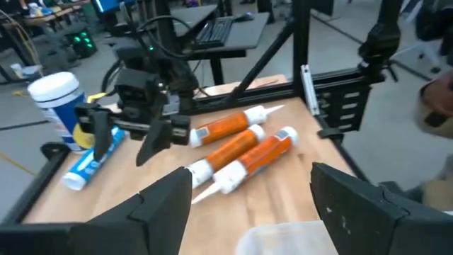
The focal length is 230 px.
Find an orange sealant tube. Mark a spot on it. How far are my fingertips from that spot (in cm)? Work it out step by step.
Where the fingertips would meet: at (249, 170), depth ≈ 11.0 cm
Orange sealant tube: at (245, 166), depth ≈ 47.9 cm
Ahead = object depth - fingertip depth = 47.9 - 11.0 = 36.9 cm
Right of the fingertips ≈ 2.6 cm
Down from the fingertips ≈ 5.8 cm
Straight-line distance = √(ahead² + right² + down²) = √(36.9² + 2.6² + 5.8²) = 37.4 cm
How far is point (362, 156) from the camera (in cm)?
166.1
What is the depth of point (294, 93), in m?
0.734
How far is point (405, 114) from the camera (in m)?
1.960
